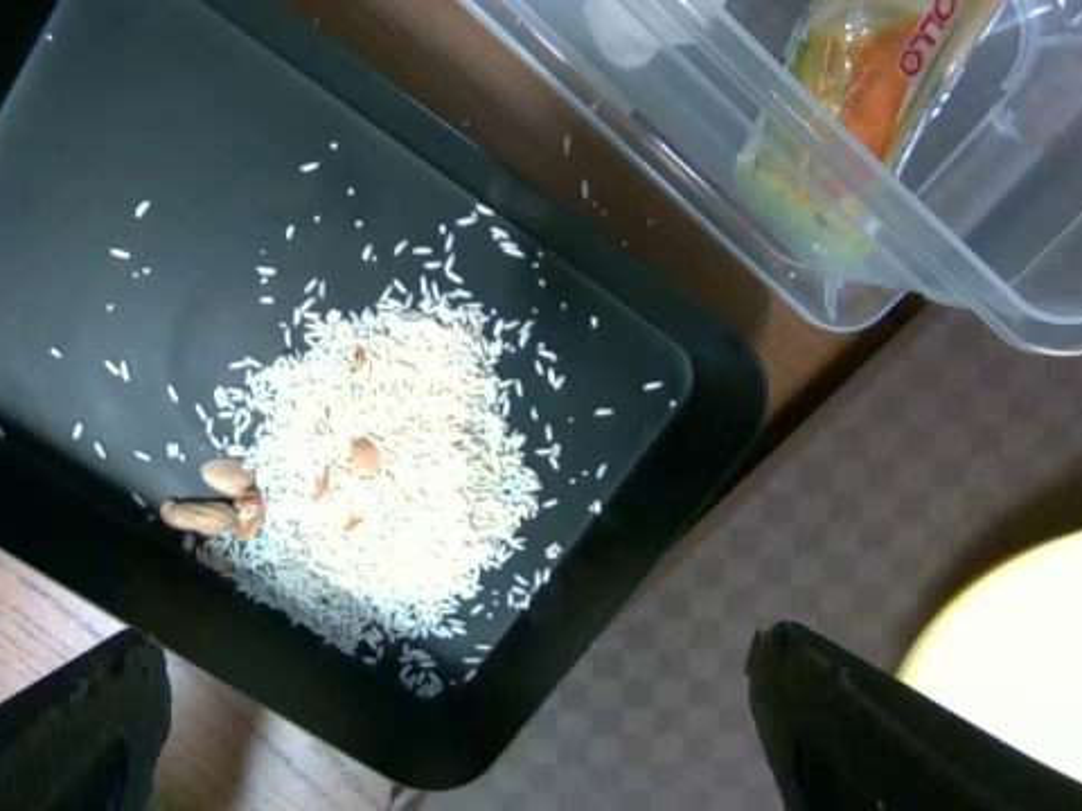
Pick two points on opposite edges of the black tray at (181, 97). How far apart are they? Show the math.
Physical span ≈ 19.0 cm
Opposite edges: (102, 604), (404, 100)
Apparent span = √((404 - 102)² + (604 - 100)²) = 588 px
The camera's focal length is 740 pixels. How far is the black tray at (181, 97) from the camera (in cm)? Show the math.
Distance from the camera = focal length × physical span / apparent span = 740 × 19.0 / 588 = 23.9 cm
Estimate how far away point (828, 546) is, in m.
0.28
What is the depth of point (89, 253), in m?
0.25
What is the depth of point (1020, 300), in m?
0.16
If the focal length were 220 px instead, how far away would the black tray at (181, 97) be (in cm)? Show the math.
Distance from the camera = focal length × physical span / apparent span = 220 × 19.0 / 588 = 7.1 cm
